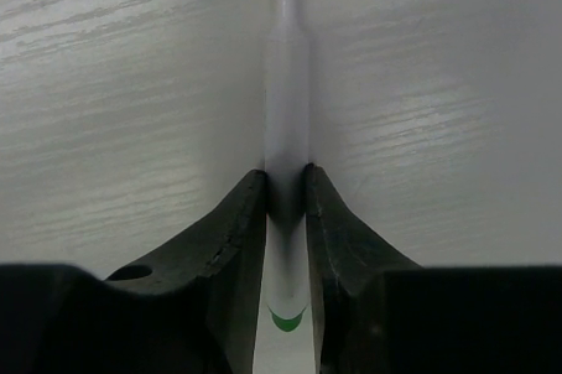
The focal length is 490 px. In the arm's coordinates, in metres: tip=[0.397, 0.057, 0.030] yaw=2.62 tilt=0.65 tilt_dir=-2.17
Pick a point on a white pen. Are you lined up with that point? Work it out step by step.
White pen: at (285, 273)
Spot straight below the gripper: (285, 179)
Offset right in the image ≈ -0.001 m
Offset up in the image ≈ -0.028 m
Image right, in the arm's axes = (cos(yaw), sin(yaw)) = (cos(2.62), sin(2.62)) = (-0.867, 0.498)
Image up, in the arm's axes = (-sin(yaw), cos(yaw)) = (-0.498, -0.867)
Move = offset right × image right + offset up × image up = -0.001 × (-0.867, 0.498) + (-0.028) × (-0.498, -0.867) = (0.015, 0.024) m
Goal = tip + move = (0.397, 0.057) + (0.015, 0.024) = (0.412, 0.081) m
Length of the move = √(0.015² + 0.024²) = 0.028 m
Lined up (within 0.02 m)? 0.028 ≥ 0.02, so no
